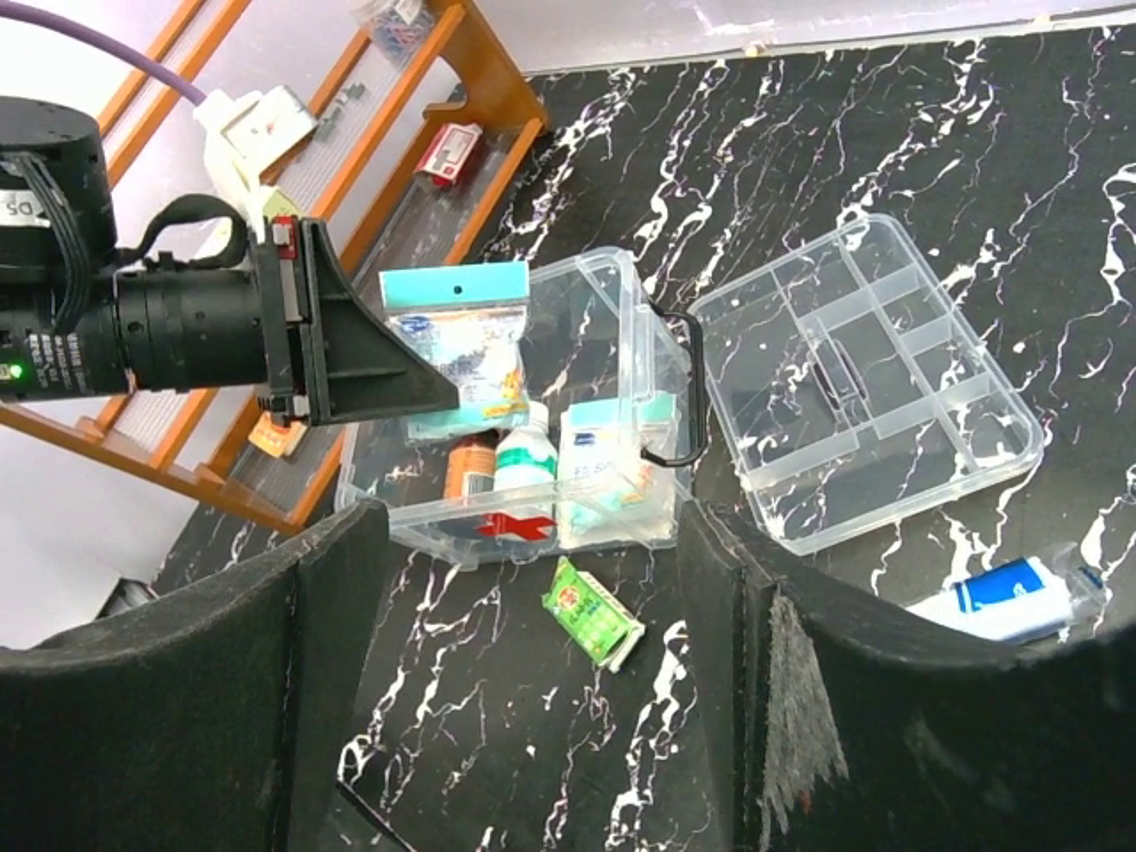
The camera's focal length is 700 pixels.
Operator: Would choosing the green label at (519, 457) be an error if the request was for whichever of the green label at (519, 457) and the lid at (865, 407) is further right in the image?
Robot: Yes.
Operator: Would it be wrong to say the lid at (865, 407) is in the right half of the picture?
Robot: No.
